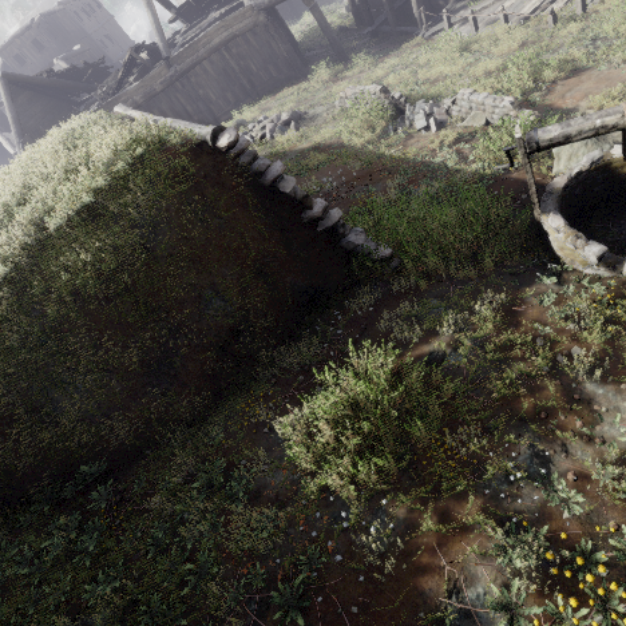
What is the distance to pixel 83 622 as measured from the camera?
438 cm

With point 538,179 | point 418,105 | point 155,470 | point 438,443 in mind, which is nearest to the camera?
point 438,443

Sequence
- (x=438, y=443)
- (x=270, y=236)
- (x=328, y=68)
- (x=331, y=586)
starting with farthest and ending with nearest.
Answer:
1. (x=328, y=68)
2. (x=270, y=236)
3. (x=438, y=443)
4. (x=331, y=586)

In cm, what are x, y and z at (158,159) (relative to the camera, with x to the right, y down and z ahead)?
(-202, -205, 588)

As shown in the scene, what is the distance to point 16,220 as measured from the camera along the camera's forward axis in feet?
21.3

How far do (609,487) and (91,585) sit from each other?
4933mm

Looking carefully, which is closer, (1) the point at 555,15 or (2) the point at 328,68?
(1) the point at 555,15

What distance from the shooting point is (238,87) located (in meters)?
20.7

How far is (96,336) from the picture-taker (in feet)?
18.7

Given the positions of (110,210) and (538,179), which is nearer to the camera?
(110,210)

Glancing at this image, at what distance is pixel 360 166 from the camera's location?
404 inches

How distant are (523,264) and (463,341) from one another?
64.8 inches

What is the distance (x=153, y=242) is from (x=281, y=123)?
10.3 metres

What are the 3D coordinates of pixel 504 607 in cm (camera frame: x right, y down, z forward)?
(149, 227, 321)

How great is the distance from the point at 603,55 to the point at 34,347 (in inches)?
498

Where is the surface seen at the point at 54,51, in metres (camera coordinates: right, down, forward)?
(-23.49, -24.06, 41.30)

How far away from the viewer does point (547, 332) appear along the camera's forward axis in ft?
15.6

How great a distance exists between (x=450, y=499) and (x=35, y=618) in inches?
166

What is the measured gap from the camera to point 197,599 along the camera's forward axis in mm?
4162

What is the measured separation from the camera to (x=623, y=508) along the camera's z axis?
3.34 meters

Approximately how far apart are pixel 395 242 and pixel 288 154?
7.22 m

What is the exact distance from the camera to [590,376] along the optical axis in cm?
422

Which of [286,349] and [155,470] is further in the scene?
[286,349]
